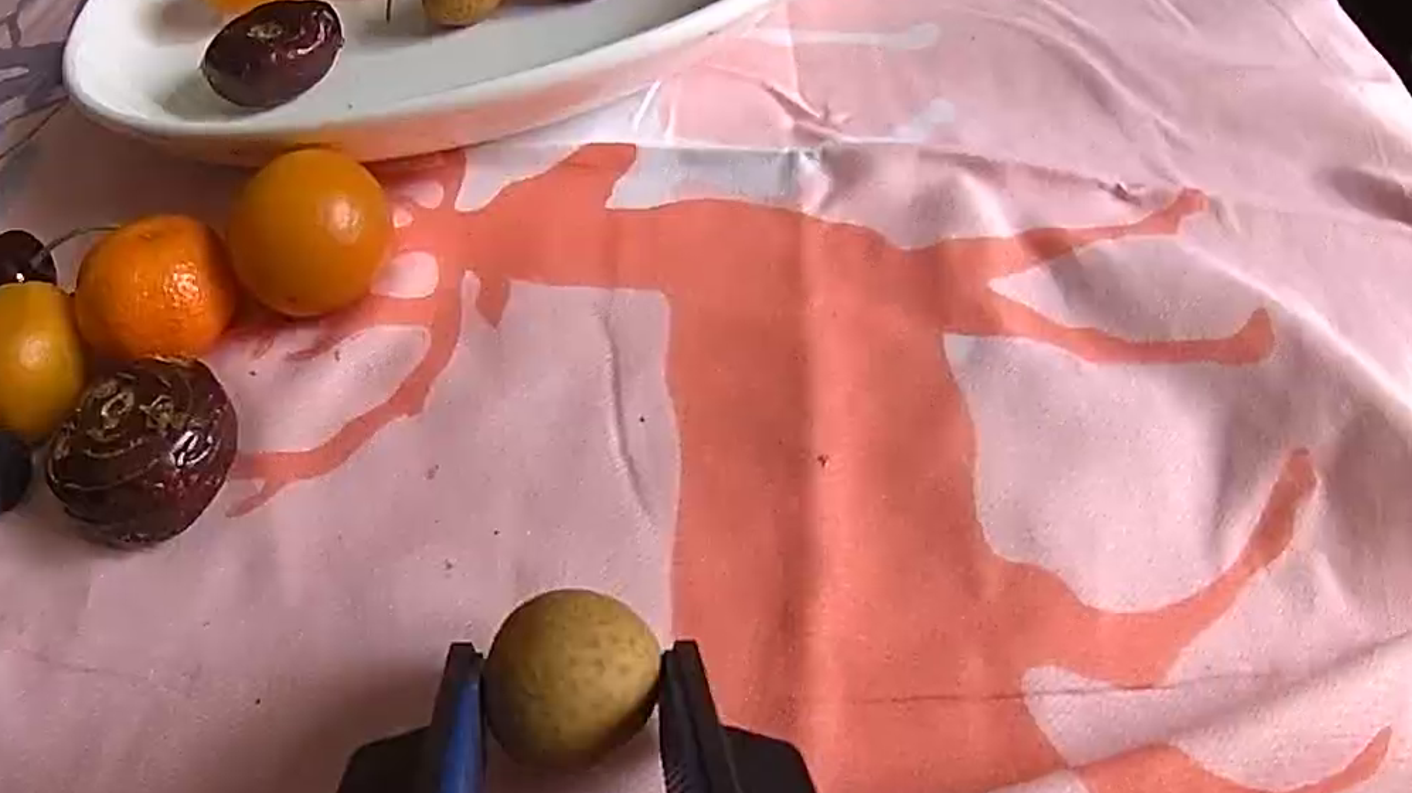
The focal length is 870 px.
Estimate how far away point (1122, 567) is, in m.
0.130
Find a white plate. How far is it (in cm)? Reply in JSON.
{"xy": [131, 46], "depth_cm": 24.8}
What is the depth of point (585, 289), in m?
0.182
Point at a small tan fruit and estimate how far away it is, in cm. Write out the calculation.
Position in the image: (571, 660)
Edge pixels: (560, 769), (582, 590)
Size in pixels = sqrt((582 - 560)**2 + (769 - 590)**2) = 180 px
Real size ~ 2.4 cm
Depth = focal length * real size / size in pixels = 870 * 2.4 / 180 = 11.6 cm
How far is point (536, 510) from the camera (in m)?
0.154
